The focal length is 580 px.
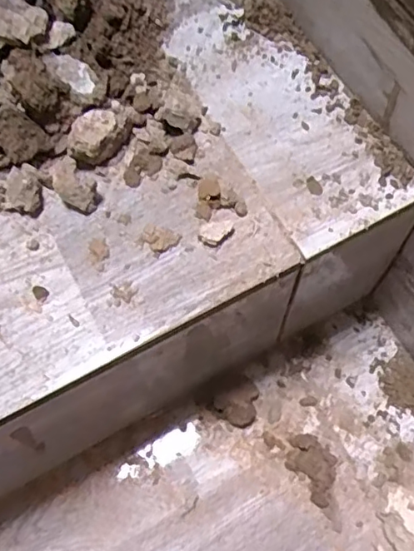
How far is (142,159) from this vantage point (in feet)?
1.205

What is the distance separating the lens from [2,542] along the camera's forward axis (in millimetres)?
462

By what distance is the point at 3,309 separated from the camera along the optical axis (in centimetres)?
33.4

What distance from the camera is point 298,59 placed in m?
0.399

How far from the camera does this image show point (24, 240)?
350 millimetres

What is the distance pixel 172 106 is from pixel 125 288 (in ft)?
0.384

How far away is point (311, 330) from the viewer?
20.35 inches

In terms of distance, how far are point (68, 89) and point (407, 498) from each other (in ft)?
1.255

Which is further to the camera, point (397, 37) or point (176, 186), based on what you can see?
point (176, 186)

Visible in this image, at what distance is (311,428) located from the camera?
1.599 ft

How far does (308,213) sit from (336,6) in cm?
13.0

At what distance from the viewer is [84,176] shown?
349mm

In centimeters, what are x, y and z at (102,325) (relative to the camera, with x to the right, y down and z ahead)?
(-5.8, 2.8, 32.9)

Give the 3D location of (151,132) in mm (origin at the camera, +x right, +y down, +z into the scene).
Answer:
(-36, -91, 372)

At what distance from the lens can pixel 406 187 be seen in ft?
1.169

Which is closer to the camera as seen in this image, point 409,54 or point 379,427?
point 409,54

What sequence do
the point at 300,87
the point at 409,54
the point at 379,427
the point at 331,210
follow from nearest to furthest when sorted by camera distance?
1. the point at 409,54
2. the point at 331,210
3. the point at 300,87
4. the point at 379,427

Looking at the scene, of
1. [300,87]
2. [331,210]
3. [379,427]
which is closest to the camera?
[331,210]

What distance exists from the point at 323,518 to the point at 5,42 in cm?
41.9

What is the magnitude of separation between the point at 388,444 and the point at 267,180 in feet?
0.850

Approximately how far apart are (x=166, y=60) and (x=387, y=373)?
315mm

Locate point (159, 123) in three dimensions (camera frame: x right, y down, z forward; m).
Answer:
(-0.030, -0.098, 0.375)
